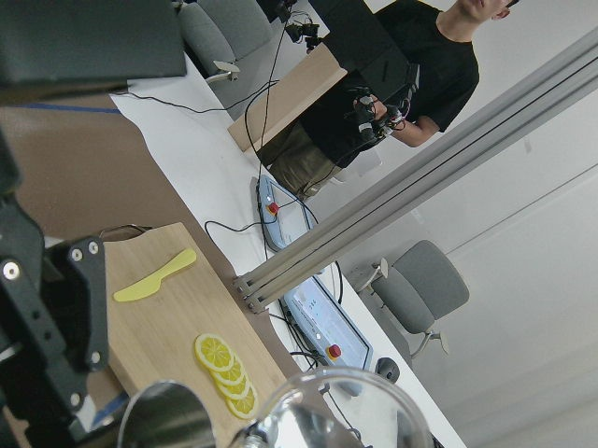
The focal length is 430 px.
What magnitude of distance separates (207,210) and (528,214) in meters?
1.956

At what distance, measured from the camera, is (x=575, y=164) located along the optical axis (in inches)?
86.95

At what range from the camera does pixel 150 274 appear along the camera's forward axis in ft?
1.857

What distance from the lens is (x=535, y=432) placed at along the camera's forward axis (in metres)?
2.221

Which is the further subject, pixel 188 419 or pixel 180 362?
pixel 180 362

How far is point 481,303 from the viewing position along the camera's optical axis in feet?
8.239

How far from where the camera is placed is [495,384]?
2.568 meters

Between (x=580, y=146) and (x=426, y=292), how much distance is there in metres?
1.084

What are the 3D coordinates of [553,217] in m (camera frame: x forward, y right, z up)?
(2.291, 1.345, 0.030)

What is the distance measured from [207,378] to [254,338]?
13.1cm

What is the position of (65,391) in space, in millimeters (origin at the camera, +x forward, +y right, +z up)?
(174, -95, -68)

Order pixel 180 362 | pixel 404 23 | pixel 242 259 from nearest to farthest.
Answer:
1. pixel 180 362
2. pixel 242 259
3. pixel 404 23

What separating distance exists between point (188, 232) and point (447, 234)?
6.794 ft

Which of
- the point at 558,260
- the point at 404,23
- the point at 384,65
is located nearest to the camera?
the point at 384,65

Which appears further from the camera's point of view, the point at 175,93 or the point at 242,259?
the point at 175,93

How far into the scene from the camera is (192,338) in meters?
0.565

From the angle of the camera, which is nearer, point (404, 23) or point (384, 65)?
point (384, 65)

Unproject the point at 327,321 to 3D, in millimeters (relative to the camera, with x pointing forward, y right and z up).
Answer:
(1085, 69, -249)

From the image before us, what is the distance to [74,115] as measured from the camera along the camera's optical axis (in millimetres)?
662

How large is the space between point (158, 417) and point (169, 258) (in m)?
0.425

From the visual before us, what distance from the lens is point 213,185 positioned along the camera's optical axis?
1092 mm

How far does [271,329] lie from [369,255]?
6.493 ft

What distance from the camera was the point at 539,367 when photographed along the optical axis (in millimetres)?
2471
